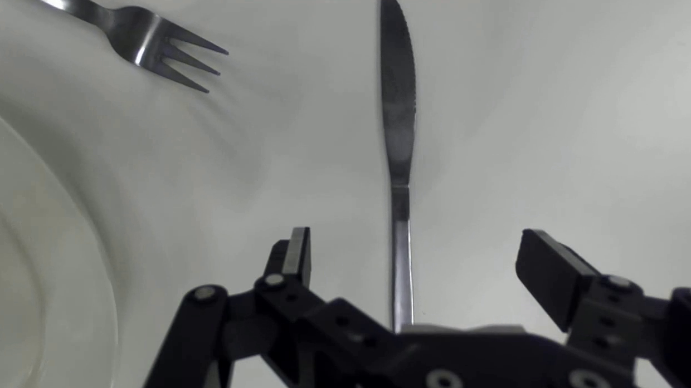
### Which is closer to where the photo was taken from, the knife at (398, 100) or the spot at (527, 370)?
spot at (527, 370)

### I'd like the distance from the camera to the spot at (149, 298). Report lengths in inches.
7.9

### The spot at (617, 198) — depth? Report lengths in inches.
8.6

### I'd like the distance from the camera to the spot at (97, 283). Report lengths in inches.
6.7

### If I'm looking through this camera, how far away is the spot at (169, 273)? Report lengths in inches.
7.8

